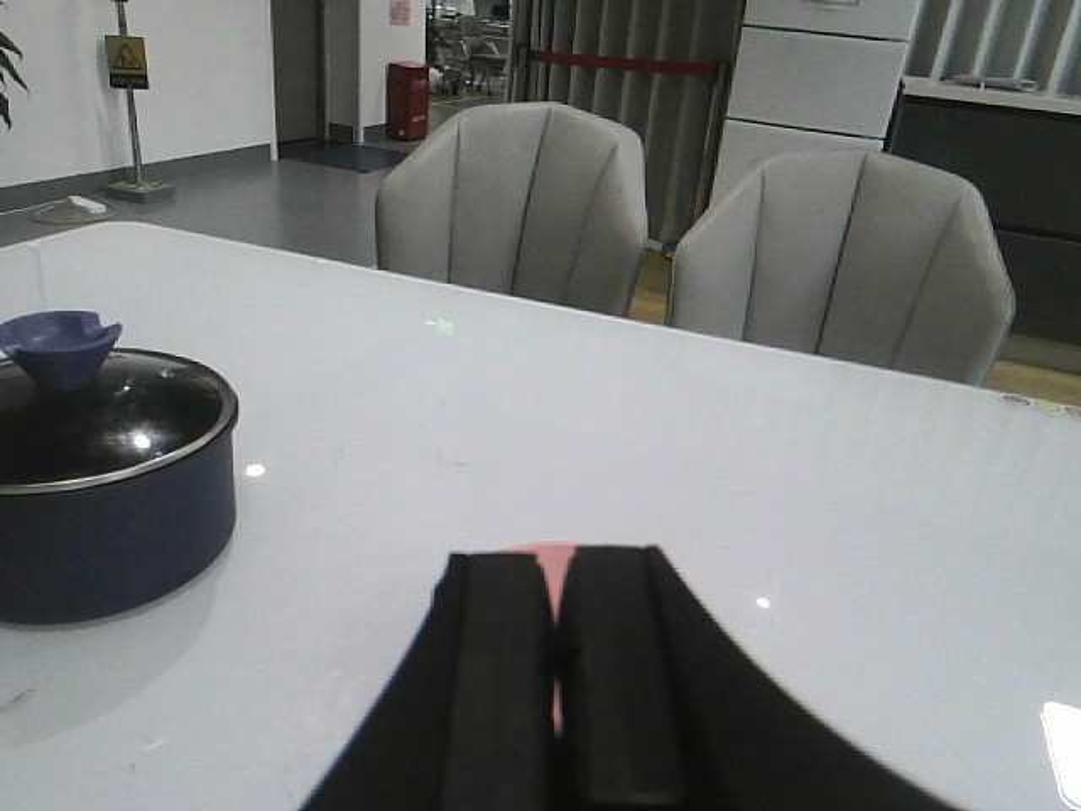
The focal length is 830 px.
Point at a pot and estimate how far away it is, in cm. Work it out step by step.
Pixel: (119, 506)
Endpoints: (119, 325), (119, 610)
Apparent size = 610 - 325 = 285 px
Actual size: about 15.5 cm
Distance from the camera = focal length * actual size / apparent size = 830 * 15.5 / 285 = 45.1 cm
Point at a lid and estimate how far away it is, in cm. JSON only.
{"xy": [152, 406], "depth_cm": 47.5}
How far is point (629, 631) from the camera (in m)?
0.10
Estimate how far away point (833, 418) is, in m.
0.76
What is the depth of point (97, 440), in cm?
43.5
